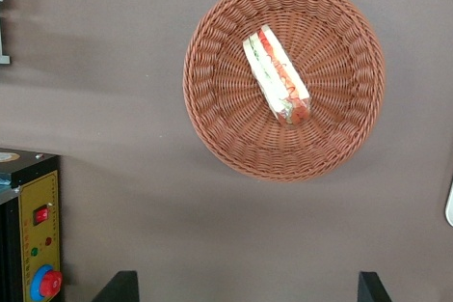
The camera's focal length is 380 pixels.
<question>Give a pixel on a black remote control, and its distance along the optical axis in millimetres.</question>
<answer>no black remote control in this image</answer>
